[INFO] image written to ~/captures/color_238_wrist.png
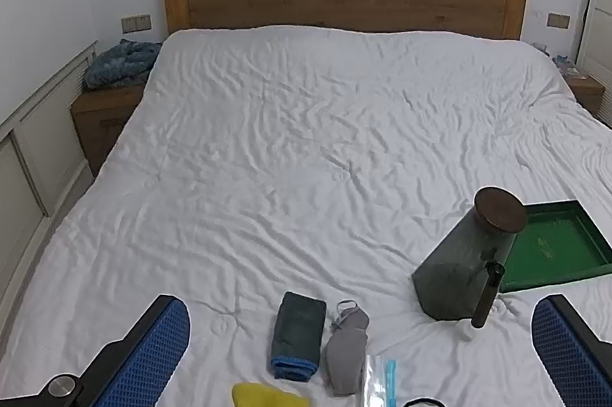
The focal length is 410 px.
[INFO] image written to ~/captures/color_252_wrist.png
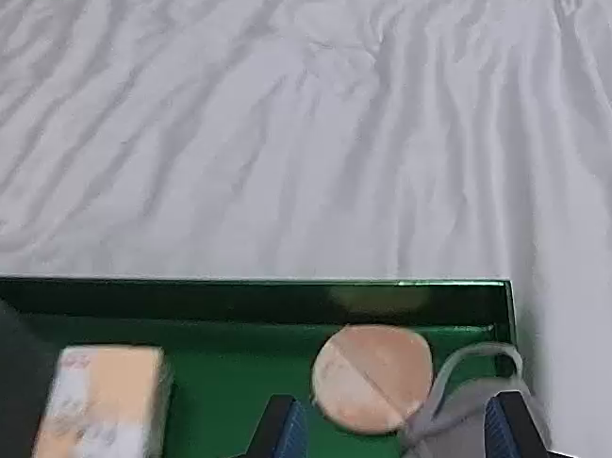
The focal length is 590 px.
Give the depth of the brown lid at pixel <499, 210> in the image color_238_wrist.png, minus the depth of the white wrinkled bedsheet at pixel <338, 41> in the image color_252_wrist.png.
133 mm
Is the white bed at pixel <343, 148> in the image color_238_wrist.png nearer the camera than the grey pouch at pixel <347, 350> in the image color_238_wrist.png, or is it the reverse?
the grey pouch
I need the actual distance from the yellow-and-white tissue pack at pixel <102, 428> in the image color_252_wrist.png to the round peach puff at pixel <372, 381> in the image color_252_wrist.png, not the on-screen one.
roughly 130 mm
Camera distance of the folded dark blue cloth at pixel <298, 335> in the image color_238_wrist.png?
roughly 581 mm
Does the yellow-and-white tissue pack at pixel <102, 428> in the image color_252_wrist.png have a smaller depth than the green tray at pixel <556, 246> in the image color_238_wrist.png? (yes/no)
yes
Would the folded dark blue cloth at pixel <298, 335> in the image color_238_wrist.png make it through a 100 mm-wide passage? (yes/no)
yes
